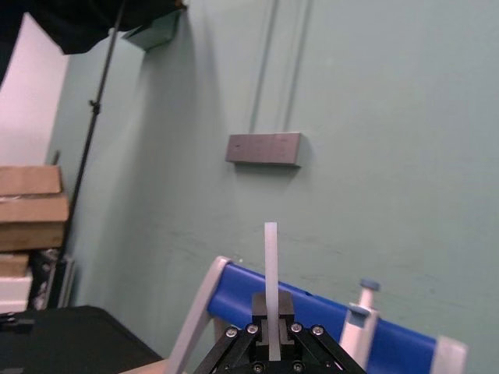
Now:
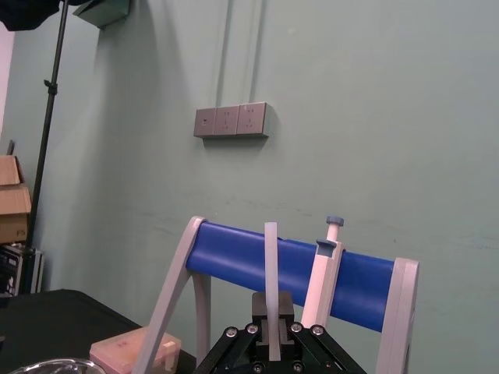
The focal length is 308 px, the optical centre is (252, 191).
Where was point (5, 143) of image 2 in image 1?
[50, 153]
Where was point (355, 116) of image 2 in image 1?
[394, 153]
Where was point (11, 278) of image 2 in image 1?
[43, 283]
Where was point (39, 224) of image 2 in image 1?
[73, 232]
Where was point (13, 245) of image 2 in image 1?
[48, 250]
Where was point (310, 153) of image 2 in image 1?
[344, 187]
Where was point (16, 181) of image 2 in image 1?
[57, 190]
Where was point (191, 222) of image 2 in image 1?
[216, 262]
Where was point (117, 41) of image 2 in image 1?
[159, 64]
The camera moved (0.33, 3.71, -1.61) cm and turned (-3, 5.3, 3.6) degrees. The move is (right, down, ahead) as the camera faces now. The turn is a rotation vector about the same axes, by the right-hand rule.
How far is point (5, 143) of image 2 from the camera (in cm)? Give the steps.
In image 1: (50, 153)
Lens distortion: small
Corrected for the turn = (50, 153) rotated by (3, -5.3, -3.6) degrees = (2, 148)
Disparity in y = 148 − 143 = 5 px, too small to triangulate
Estimated depth ≈ 219.3 cm
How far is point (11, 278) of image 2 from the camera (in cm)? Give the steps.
In image 1: (43, 283)
Lens distortion: small
Corrected for the turn = (43, 283) rotated by (3, -5.3, -3.6) degrees = (9, 286)
Disparity in y = 286 − 278 = 8 px, too small to triangulate
Estimated depth ≈ 149.8 cm
